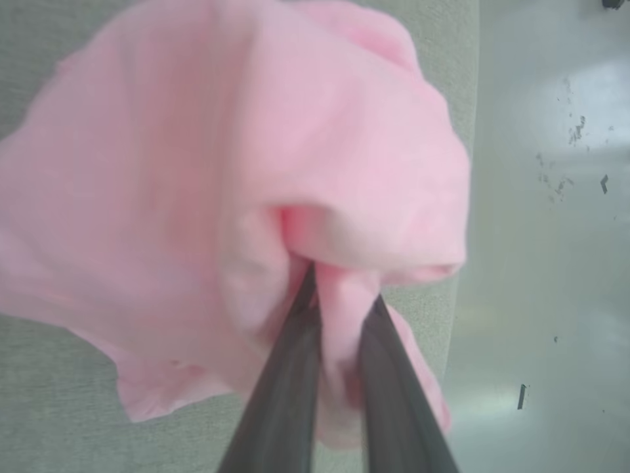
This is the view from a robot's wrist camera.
Along the camera's viewing axis, the surface at 20,51 is 137 mm out.
The surface at 1,324 and the surface at 615,177 differ in depth, and the closer of them is the surface at 1,324.
The floor located at 562,230 sits 886 mm from the camera.
Seen from the camera, the surface at 512,410 lies at a depth of 866 mm.
The camera sees the surface at 522,190 at a depth of 817 mm.
The depth of the surface at 73,380 is 157 mm.
The surface at 98,356 lies at roughly 160 mm from the camera.
